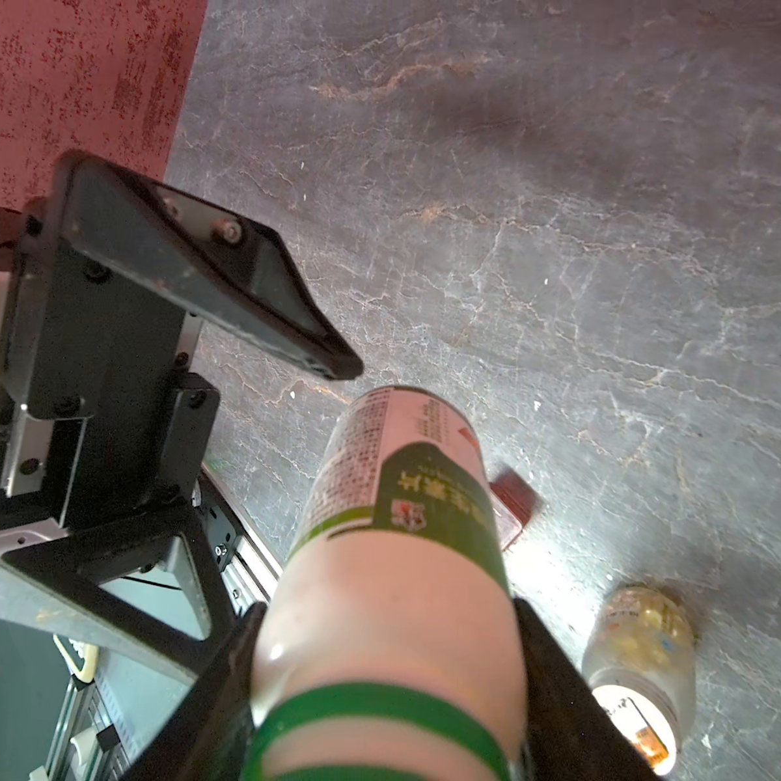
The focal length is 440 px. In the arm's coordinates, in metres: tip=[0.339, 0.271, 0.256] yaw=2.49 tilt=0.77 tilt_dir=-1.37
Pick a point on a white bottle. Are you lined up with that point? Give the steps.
White bottle: at (388, 671)
Where the gripper would land if it went straight down: (589, 464)
Gap right in the picture ~ 0.020 m (as if seen from straight overhead; perspective puts the point's pixel left of the landing spot)
Gap up in the picture ~ 0.012 m (as if seen from straight overhead; perspective puts the point's pixel below the landing spot)
Picture right, in the arm's axes = (cos(yaw), sin(yaw)) = (cos(2.49), sin(2.49)) = (-0.795, 0.606)
Picture up, in the arm's axes = (-sin(yaw), cos(yaw)) = (-0.606, -0.795)
Move = gap right * picture right + gap up * picture up = 0.020 * (-0.795, 0.606) + 0.012 * (-0.606, -0.795) = (-0.023, 0.003) m
Target = tip + move = (0.339, 0.271) + (-0.023, 0.003) = (0.316, 0.274) m
Distance to move = sqrt((-0.023)**2 + 0.003**2) = 0.023 m
Lined up (within 0.02 m)? 0.023 >= 0.02, so no
